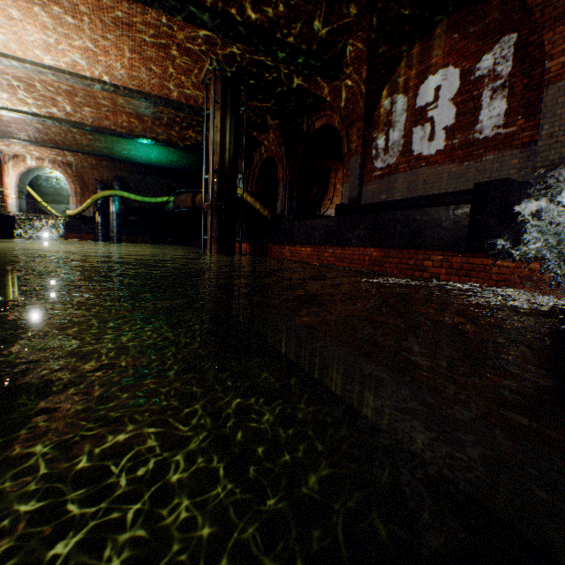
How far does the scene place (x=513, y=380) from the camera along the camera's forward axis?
3697mm

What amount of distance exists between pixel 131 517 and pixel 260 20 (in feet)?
34.4

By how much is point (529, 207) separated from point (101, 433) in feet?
29.0

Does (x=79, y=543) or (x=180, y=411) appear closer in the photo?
(x=79, y=543)

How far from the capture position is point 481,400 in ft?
13.2

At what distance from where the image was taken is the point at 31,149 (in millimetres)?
19062

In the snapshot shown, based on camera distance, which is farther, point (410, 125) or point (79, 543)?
point (410, 125)

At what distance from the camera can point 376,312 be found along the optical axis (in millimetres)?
5746

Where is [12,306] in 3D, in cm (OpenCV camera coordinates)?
(-1328, 120, 1391)

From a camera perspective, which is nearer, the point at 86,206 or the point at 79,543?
the point at 79,543

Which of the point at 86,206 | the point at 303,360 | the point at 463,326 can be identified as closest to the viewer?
the point at 463,326

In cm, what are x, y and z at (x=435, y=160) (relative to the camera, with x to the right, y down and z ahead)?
(377, -301, 696)

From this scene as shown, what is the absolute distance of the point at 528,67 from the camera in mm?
5324

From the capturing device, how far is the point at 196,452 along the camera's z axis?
6.12 metres

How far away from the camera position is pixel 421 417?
488cm

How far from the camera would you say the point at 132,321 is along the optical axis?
1523cm

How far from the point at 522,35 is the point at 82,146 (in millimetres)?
20657

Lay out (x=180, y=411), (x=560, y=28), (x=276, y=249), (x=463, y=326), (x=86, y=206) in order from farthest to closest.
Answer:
(x=86, y=206)
(x=276, y=249)
(x=180, y=411)
(x=560, y=28)
(x=463, y=326)

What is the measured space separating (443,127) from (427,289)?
14.9 feet

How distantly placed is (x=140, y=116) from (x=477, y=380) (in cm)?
1578

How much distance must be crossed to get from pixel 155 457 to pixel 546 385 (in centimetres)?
688

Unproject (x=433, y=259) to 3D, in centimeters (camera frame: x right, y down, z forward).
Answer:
(249, -38, 465)

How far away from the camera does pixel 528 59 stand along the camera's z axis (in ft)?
17.5
